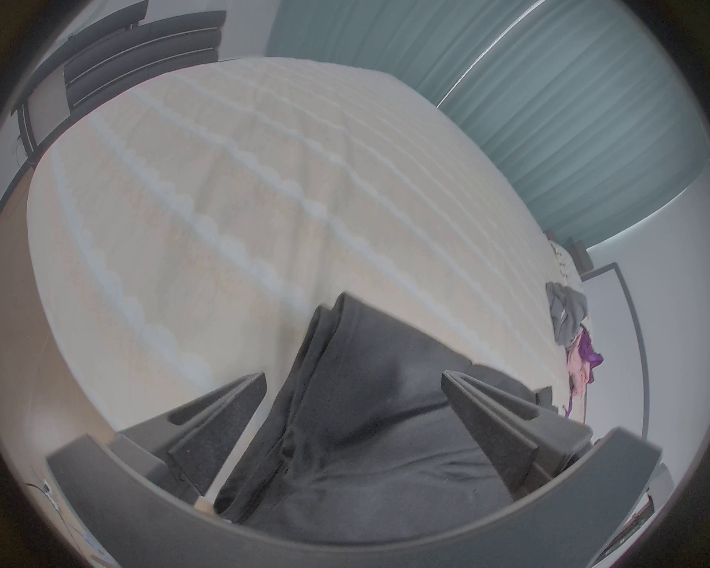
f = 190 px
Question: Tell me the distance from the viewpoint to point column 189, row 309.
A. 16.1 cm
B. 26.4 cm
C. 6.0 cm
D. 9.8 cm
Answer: D.

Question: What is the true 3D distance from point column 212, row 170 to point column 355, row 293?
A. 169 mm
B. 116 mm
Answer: A.

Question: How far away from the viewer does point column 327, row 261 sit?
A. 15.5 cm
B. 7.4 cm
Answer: A.

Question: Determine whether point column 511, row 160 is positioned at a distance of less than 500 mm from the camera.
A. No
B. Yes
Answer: A.

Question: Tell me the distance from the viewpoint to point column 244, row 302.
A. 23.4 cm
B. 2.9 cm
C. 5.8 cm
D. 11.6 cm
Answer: D.

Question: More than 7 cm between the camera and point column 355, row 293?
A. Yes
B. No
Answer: A.

